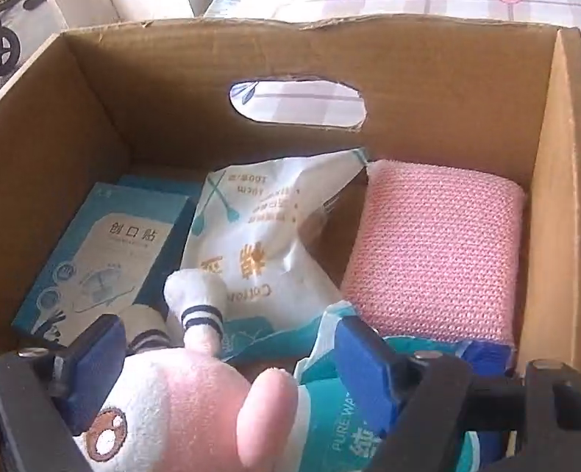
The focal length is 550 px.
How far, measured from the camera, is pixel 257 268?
0.844 ft

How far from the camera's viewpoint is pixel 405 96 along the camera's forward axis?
26.5 centimetres

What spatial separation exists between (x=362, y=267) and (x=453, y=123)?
0.286 feet

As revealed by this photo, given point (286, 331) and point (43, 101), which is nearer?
point (286, 331)

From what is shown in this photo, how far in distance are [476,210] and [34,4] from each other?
2.047m

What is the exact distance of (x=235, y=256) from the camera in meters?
0.267

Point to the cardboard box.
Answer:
[565,191]

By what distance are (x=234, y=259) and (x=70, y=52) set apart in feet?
0.540

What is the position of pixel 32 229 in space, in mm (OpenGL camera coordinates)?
(-145, 3, -287)

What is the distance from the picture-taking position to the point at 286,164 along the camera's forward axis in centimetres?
29.7

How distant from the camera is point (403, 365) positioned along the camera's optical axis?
10.2cm

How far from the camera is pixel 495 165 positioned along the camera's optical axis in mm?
280

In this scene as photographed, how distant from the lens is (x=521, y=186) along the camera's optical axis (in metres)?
0.283

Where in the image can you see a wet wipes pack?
(367, 442)

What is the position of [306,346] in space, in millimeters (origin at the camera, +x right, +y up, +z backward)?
(8, -50, -244)

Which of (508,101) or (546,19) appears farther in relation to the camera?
(546,19)

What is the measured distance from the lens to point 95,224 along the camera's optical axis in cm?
31.4

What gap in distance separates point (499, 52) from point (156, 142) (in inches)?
8.53
